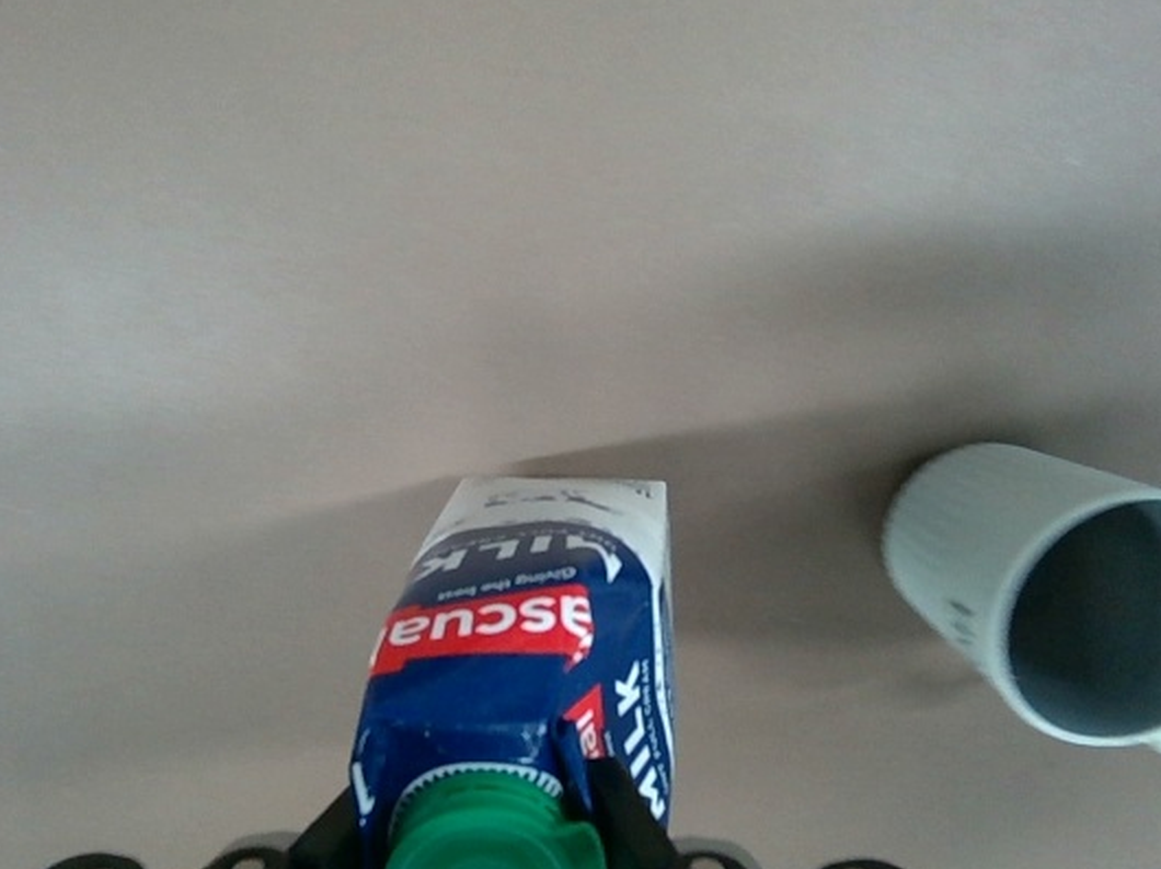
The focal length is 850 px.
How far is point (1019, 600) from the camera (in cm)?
35.1
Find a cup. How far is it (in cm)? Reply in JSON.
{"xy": [1085, 585], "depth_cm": 32.7}
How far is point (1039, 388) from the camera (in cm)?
33.2
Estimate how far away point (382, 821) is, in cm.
13.9
